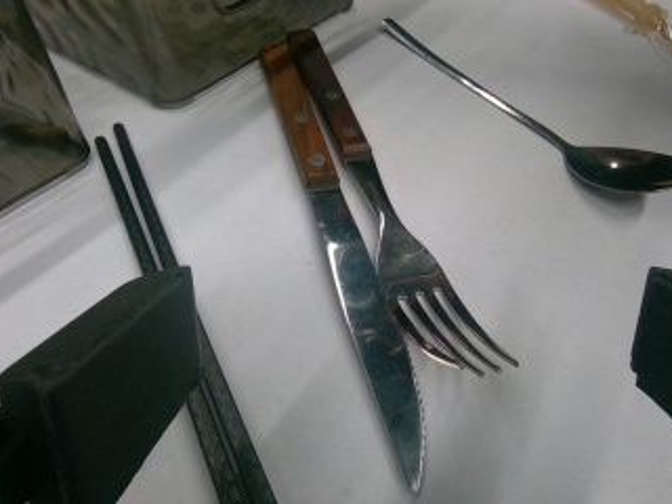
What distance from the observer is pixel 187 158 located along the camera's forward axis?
0.190 metres

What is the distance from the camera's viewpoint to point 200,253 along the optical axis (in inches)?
6.34

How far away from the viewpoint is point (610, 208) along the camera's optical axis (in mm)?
184

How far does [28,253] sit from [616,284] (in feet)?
0.671

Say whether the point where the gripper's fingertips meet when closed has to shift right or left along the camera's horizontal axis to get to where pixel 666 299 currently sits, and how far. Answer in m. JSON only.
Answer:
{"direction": "right", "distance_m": 0.037}

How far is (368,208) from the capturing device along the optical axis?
0.575ft

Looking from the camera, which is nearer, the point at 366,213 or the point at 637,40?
the point at 366,213

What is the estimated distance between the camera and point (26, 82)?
152 millimetres

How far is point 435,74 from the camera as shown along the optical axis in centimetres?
24.0

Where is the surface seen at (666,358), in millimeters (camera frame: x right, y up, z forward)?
(56, -18, 73)

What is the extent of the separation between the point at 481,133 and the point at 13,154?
0.606ft

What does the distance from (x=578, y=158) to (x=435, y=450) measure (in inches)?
5.73

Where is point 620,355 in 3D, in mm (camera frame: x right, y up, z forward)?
(93, -34, 142)

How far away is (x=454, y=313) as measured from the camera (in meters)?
0.145

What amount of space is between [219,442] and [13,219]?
0.111m

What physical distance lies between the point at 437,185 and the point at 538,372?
0.085m

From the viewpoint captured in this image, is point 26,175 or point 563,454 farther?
point 26,175

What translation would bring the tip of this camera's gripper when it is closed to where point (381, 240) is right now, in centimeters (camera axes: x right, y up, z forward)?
(-0.3, 1.2, 5.0)

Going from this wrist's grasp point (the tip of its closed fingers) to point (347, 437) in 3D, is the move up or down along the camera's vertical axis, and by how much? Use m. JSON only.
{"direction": "down", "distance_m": 0.043}

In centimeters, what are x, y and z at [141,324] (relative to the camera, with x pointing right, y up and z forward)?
(-2.8, -1.1, 6.9)

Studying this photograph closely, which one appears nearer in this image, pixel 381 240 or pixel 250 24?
pixel 381 240

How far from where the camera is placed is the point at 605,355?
0.141 m

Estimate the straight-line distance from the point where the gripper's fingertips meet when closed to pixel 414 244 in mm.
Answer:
52

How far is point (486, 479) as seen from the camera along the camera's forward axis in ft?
0.387

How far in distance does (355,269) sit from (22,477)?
110 mm

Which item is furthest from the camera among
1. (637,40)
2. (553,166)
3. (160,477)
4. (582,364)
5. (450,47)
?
(637,40)

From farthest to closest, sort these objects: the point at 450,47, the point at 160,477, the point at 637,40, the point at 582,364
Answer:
1. the point at 637,40
2. the point at 450,47
3. the point at 582,364
4. the point at 160,477
